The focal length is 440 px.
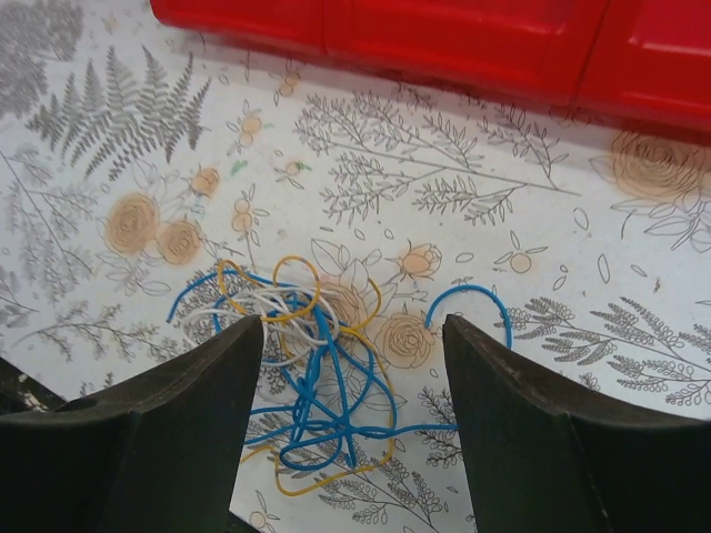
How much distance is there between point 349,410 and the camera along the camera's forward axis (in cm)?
21.0

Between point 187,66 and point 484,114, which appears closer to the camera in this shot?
point 484,114

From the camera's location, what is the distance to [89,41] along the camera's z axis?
31.8cm

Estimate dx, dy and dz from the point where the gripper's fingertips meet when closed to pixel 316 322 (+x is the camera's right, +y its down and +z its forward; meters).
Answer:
(-0.019, 0.007, 0.073)

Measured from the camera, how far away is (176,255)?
258mm

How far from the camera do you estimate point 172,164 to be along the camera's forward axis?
27.2 cm

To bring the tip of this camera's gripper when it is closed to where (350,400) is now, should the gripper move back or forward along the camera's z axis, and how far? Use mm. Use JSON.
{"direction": "forward", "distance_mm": 62}

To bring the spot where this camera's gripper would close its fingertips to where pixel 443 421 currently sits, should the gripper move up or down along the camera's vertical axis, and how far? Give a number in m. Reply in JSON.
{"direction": "down", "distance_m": 0.049}

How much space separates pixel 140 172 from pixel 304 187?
4.62 inches

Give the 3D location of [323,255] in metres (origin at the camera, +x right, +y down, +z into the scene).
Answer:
(-0.017, -0.008, 0.231)

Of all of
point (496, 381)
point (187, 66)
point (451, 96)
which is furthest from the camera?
point (187, 66)

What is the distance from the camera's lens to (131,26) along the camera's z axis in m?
0.308

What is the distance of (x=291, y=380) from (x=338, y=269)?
0.061 meters

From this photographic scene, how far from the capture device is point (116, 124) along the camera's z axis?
293 mm

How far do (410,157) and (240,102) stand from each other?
0.378 feet

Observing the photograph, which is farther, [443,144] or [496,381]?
[443,144]

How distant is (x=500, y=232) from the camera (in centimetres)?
20.7

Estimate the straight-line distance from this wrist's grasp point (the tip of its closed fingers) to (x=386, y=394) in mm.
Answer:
72

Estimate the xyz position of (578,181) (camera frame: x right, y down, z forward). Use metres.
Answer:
(0.103, -0.042, 0.201)

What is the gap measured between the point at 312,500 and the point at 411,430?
59 millimetres

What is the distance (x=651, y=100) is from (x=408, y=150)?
107 mm

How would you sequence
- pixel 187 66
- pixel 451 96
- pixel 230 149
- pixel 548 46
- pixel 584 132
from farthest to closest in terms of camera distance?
pixel 187 66, pixel 230 149, pixel 451 96, pixel 584 132, pixel 548 46

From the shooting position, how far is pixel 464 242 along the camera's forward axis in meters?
0.211

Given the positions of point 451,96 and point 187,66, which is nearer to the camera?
point 451,96

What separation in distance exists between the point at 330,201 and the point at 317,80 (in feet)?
0.251

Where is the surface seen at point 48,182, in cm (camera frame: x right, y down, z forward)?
(-21.5, -6.2, 30.1)

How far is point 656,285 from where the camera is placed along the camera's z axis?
0.184 metres
